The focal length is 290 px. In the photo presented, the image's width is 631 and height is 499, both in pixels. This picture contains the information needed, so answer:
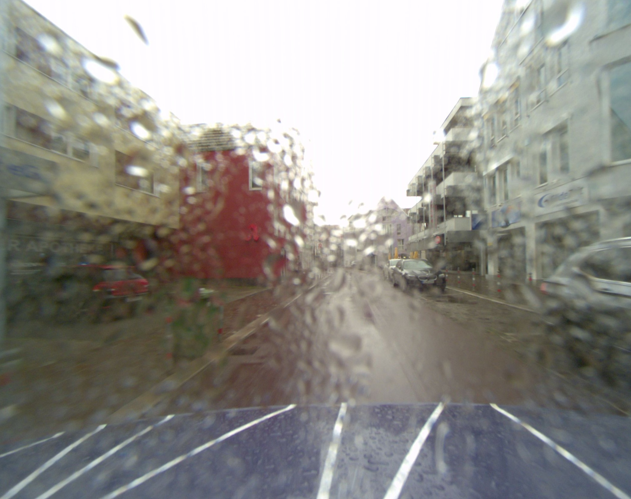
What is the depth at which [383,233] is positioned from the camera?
55.6 metres

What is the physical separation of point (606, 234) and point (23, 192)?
45.7 ft

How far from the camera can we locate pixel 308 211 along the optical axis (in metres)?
29.9

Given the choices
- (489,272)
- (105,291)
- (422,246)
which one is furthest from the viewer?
(422,246)

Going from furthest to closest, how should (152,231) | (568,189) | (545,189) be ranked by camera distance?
(152,231) > (545,189) > (568,189)

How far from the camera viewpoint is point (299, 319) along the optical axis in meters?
8.30

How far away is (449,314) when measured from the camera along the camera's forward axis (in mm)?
7658

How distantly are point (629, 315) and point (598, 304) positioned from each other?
426 millimetres

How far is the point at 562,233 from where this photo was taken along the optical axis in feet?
45.6

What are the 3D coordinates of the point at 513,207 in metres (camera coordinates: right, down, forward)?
(10.39, -2.20, 14.16)

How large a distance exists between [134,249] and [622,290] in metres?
21.7

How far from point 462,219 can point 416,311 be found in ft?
52.1

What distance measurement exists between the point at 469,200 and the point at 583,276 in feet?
77.1

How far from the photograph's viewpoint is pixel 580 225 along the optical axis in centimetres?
1248

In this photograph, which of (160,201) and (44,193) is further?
(160,201)

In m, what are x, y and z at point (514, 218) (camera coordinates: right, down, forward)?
(10.39, -1.60, 14.08)

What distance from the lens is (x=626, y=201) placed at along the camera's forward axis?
6.61 metres

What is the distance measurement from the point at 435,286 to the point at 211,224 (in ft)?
44.7

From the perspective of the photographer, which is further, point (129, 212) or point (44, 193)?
point (129, 212)

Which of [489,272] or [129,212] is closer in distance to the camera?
[129,212]

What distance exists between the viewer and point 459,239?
21.2 metres

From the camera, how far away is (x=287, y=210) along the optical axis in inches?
839

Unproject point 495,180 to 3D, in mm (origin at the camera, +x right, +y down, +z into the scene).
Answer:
(11130, -4217, 16825)
